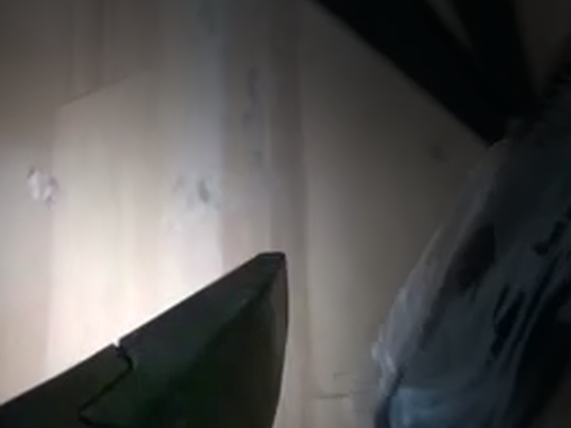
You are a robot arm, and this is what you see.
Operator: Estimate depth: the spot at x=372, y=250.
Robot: 13.0 centimetres.
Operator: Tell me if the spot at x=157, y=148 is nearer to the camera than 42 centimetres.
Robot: Yes.
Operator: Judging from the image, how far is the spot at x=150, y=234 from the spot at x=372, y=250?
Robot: 6.2 centimetres.
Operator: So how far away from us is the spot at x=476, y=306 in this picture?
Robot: 10.9 centimetres.
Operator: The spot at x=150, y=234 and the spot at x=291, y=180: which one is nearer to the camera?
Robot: The spot at x=291, y=180.
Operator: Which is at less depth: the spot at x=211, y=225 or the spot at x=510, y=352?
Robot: The spot at x=510, y=352.
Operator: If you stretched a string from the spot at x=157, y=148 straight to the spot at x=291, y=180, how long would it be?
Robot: 4.2 centimetres.
